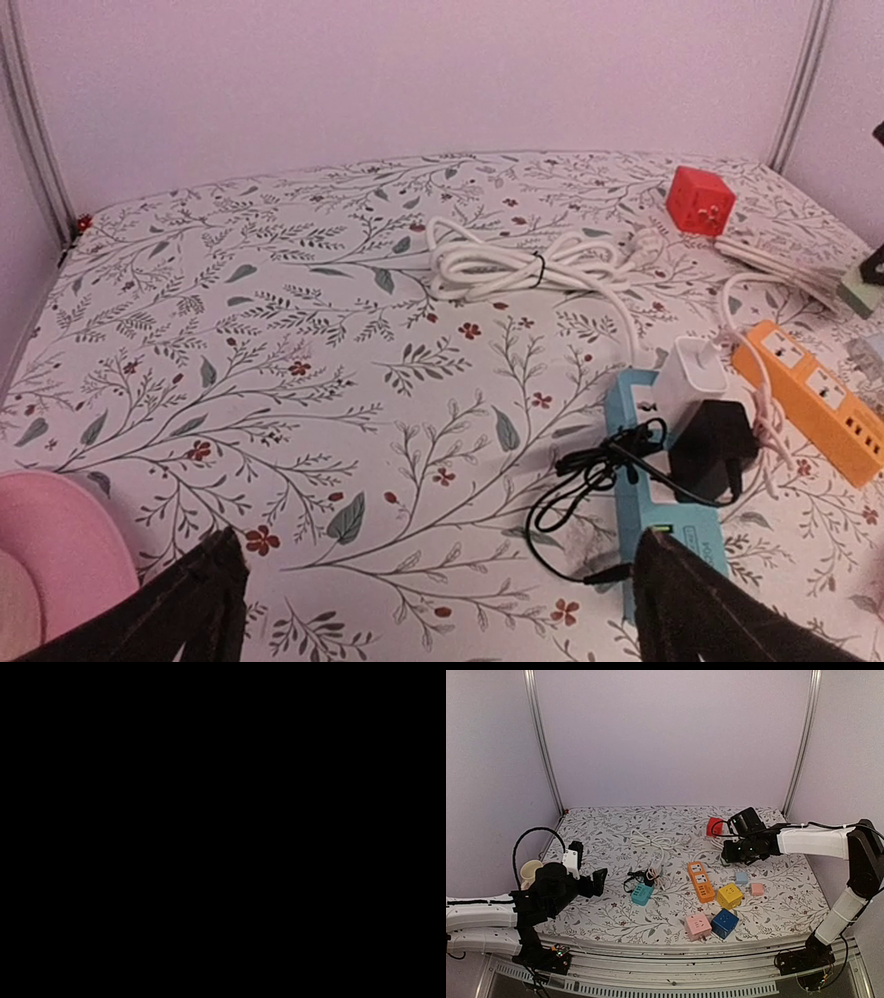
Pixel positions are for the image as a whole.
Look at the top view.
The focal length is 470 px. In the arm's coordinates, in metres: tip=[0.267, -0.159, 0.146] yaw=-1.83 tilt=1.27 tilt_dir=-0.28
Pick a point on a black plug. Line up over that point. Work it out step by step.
Black plug: pixel (714, 448)
Spot straight below the gripper: (421, 648)
Error right in the picture ≈ 0.134 m
Error up in the picture ≈ 0.069 m
Picture right, in the arm's axes = (cos(yaw), sin(yaw)) = (cos(-1.83), sin(-1.83)) = (-0.256, -0.967)
Picture up, in the arm's axes = (-sin(yaw), cos(yaw)) = (0.967, -0.256)
Move = error right × picture right + error up × picture up = 0.134 × (-0.256, -0.967) + 0.069 × (0.967, -0.256) = (0.032, -0.147) m
Target = tip + move = (0.267, -0.159) + (0.032, -0.147) = (0.299, -0.306) m
Length of the move = √(0.032² + (-0.147)²) = 0.150 m
Already lined up (within 0.02 m)? 0.150 ≥ 0.02, so no
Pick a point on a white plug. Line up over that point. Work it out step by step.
White plug: pixel (703, 375)
Spot straight below the gripper: (421, 648)
Error right in the picture ≈ 0.149 m
Error up in the picture ≈ 0.118 m
Picture right, in the arm's axes = (cos(yaw), sin(yaw)) = (cos(-1.83), sin(-1.83)) = (-0.256, -0.967)
Picture up, in the arm's axes = (-sin(yaw), cos(yaw)) = (0.967, -0.256)
Move = error right × picture right + error up × picture up = 0.149 × (-0.256, -0.967) + 0.118 × (0.967, -0.256) = (0.076, -0.174) m
Target = tip + move = (0.267, -0.159) + (0.076, -0.174) = (0.343, -0.333) m
Length of the move = √(0.076² + (-0.174)²) = 0.190 m
Already lined up (within 0.02 m)? 0.190 ≥ 0.02, so no
